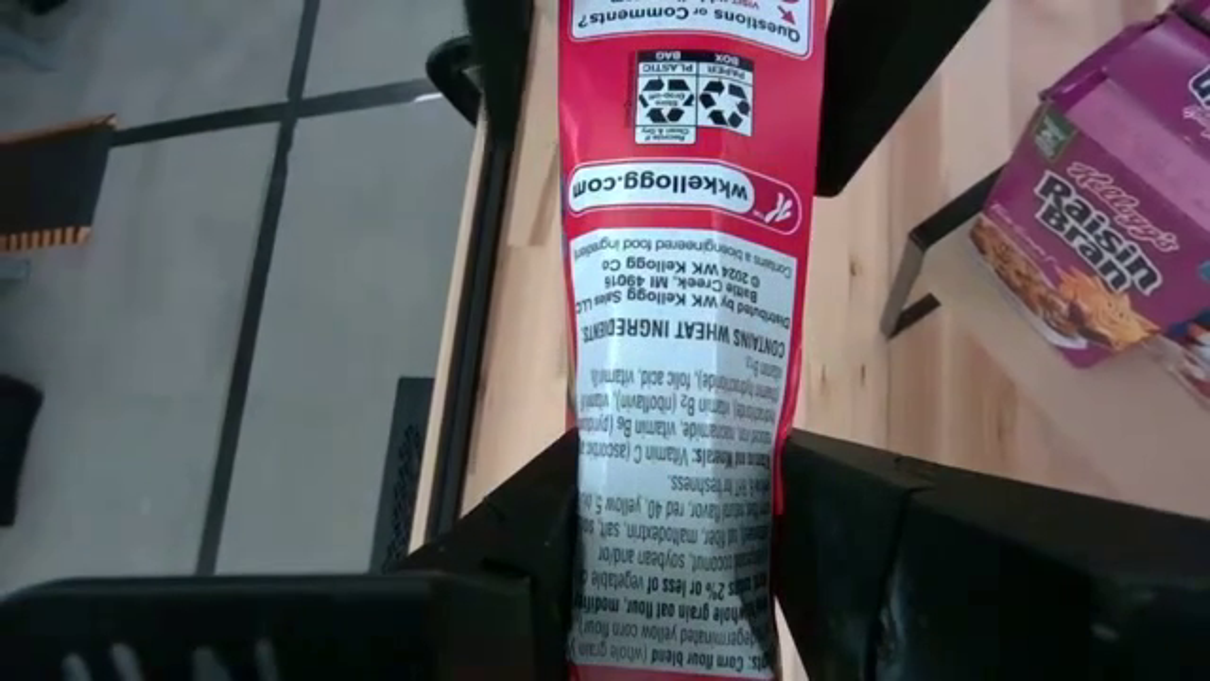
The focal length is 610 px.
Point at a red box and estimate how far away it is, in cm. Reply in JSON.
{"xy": [685, 284], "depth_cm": 8.3}
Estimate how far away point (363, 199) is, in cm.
184.7
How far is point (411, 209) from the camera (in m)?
1.77
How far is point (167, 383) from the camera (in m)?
1.94
